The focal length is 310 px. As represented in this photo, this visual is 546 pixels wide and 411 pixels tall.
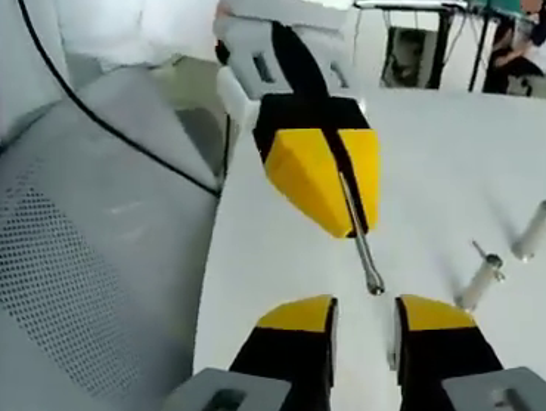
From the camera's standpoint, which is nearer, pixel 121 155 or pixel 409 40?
pixel 121 155

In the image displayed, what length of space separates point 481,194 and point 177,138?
0.346m

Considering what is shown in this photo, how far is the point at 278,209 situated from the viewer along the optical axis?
0.322m

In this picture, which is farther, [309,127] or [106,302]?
[106,302]

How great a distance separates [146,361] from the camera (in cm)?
21.2

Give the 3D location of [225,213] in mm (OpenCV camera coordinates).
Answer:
(-50, 9, 324)

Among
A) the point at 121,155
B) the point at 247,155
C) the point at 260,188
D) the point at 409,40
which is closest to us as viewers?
the point at 121,155

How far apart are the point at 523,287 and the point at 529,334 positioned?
0.050 meters

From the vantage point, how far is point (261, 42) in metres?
0.148

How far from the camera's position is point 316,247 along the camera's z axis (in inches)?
11.03

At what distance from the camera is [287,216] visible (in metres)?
0.312

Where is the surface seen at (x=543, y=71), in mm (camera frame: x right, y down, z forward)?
(1943, -942, 1503)

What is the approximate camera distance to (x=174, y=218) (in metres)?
0.306

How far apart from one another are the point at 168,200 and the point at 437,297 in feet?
0.854

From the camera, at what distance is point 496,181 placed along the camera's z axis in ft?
1.036

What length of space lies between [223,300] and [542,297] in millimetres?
276

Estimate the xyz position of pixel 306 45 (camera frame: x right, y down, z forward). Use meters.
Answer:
(0.016, -0.092, 0.165)

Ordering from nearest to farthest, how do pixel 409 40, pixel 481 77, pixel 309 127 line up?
pixel 309 127
pixel 481 77
pixel 409 40

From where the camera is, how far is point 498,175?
1.063 ft

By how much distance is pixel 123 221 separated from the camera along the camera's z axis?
0.254 meters

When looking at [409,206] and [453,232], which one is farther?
[409,206]

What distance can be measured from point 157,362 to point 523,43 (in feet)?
8.334

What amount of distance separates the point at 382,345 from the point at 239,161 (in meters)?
0.269
